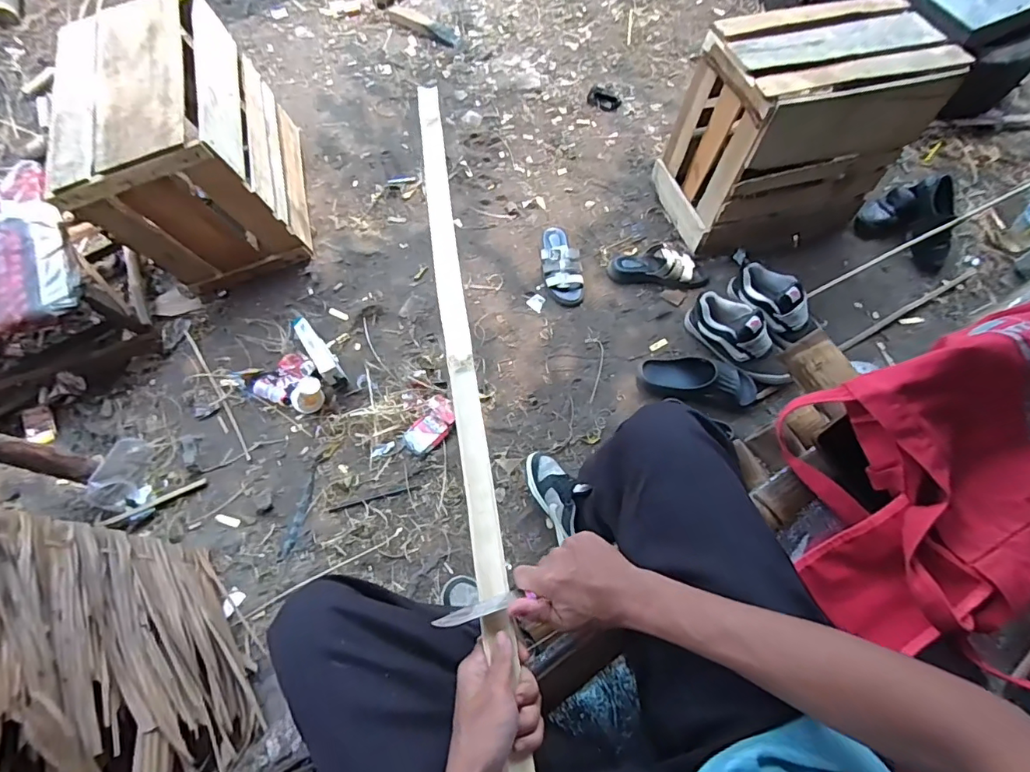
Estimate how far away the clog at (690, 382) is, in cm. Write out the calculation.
Opposite edges: (637, 372), (758, 387)
Real size: about 27.9 cm
Apparent size = sqrt((758 - 637)^2 + (387 - 372)^2) = 122 px
Focal length: about 510 px
Distance from the camera = focal length * real size / apparent size = 510 * 27.9 / 122 = 116.6 cm
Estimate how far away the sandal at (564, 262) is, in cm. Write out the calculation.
Opposite edges: (555, 227), (567, 307)
Real size: about 21.3 cm
Apparent size = sqrt((567 - 555)^2 + (307 - 227)^2) = 81 px
Distance from the camera = focal length * real size / apparent size = 510 * 21.3 / 81 = 134.1 cm
